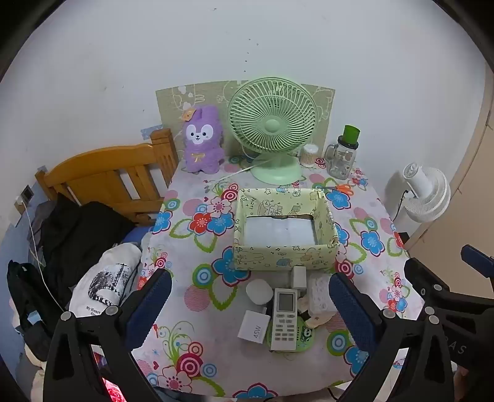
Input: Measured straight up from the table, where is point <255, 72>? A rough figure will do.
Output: Its height is 31 centimetres.
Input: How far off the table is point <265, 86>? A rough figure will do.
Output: Its height is 30 centimetres.
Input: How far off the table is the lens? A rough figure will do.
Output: The camera is at 37 centimetres.
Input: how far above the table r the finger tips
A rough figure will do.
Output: I'd estimate 25 centimetres.
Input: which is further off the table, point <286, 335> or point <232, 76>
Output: Point <232, 76> is higher.
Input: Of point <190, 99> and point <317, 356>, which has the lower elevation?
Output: Point <317, 356> is lower.
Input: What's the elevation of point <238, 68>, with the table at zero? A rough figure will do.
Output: It's 33 centimetres up.
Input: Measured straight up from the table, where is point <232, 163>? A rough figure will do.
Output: It's 0 centimetres up.
